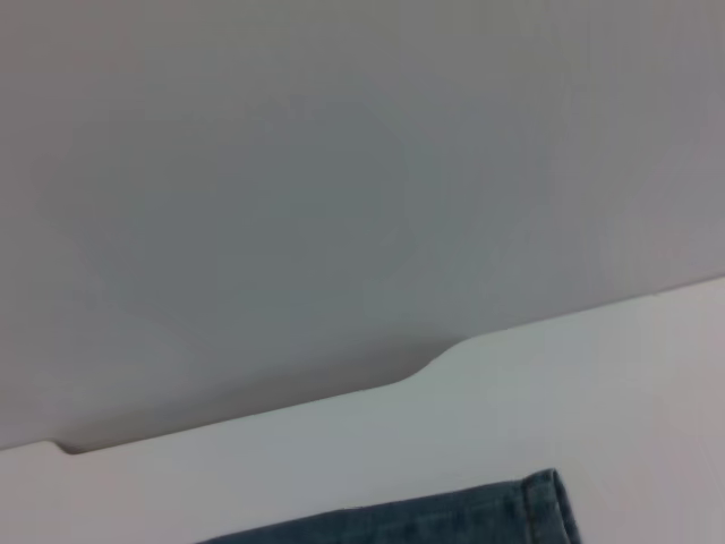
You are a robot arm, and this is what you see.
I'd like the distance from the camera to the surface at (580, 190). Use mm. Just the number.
348

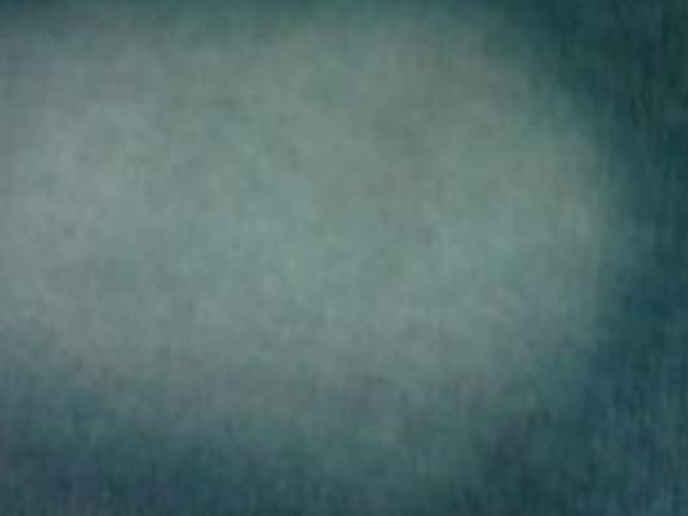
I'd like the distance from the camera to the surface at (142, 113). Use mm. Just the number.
286

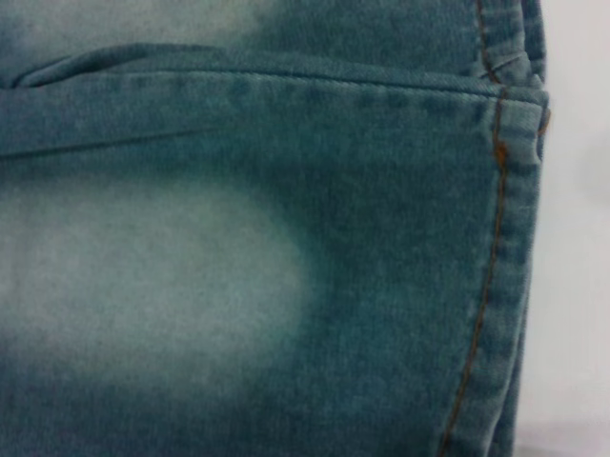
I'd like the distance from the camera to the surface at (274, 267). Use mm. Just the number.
240

